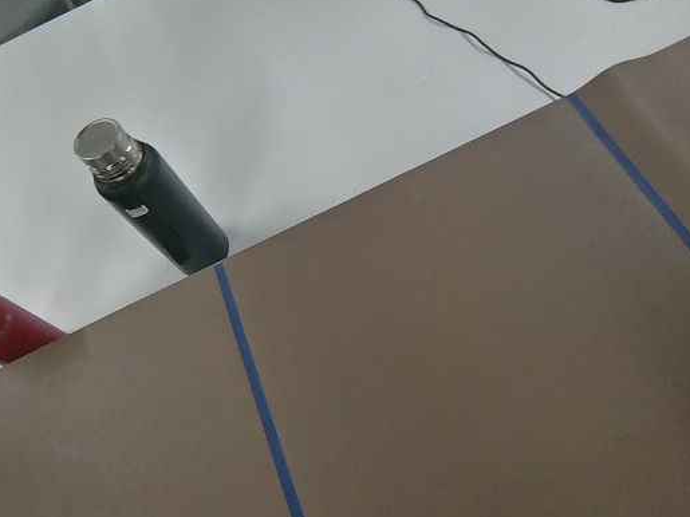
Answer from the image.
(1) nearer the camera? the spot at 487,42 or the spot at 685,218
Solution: spot at 685,218
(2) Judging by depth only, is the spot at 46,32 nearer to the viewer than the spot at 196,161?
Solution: No.
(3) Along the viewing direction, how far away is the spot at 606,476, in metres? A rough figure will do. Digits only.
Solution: 0.47
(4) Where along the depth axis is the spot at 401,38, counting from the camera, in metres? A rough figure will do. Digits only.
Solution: 0.88
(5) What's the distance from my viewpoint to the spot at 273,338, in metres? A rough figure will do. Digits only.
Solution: 0.59
